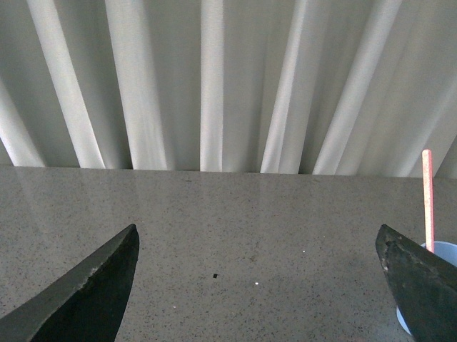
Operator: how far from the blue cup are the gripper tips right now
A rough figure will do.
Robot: 0.33 m
